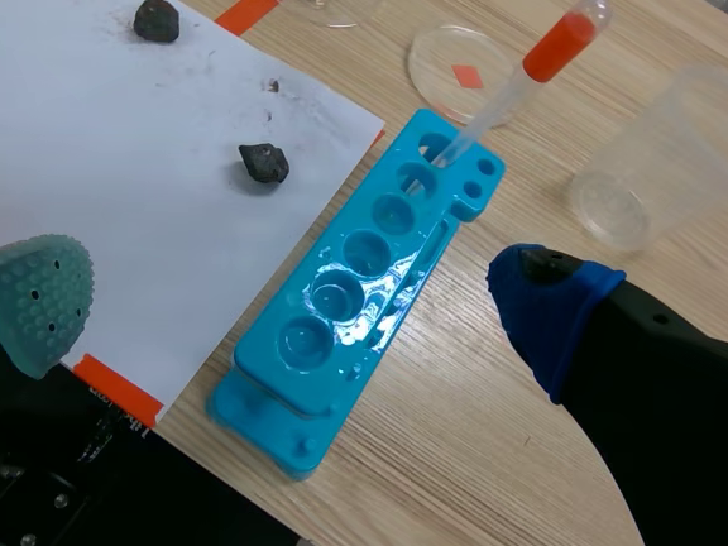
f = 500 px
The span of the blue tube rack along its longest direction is 167 mm.
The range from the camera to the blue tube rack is 173 mm.
